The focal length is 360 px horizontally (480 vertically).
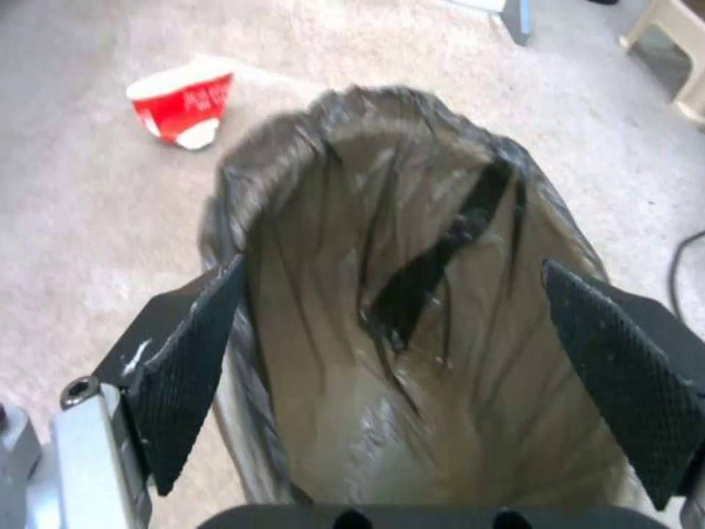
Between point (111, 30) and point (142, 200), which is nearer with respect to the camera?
point (142, 200)

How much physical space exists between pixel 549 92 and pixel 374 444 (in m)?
0.868

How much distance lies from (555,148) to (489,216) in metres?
0.621

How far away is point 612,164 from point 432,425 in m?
0.722

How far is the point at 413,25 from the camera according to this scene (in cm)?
93.7

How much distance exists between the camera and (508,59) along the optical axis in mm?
960

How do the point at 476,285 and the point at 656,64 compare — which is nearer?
the point at 476,285

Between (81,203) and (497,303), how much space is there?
51.3 cm

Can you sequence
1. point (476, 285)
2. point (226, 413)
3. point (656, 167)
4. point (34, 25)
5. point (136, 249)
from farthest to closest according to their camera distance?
point (656, 167)
point (34, 25)
point (136, 249)
point (476, 285)
point (226, 413)

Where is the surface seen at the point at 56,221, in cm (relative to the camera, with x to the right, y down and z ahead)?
(-37.4, -4.5, 44.6)

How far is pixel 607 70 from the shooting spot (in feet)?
3.519

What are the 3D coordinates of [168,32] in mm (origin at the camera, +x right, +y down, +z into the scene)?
(-363, -345, 694)

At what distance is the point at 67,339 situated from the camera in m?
0.383

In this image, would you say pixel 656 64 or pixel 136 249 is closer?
pixel 136 249

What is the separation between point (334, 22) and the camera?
85.5cm

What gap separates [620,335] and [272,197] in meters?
0.175

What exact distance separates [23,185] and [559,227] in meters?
0.611

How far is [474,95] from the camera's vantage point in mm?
824

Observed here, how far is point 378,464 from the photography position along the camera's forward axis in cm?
34.8

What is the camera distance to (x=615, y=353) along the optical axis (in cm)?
9.2

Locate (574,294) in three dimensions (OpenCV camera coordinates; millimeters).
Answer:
(65, 6, 107)

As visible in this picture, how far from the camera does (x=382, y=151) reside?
0.267 meters

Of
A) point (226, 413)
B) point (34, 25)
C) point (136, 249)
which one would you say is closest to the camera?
point (226, 413)
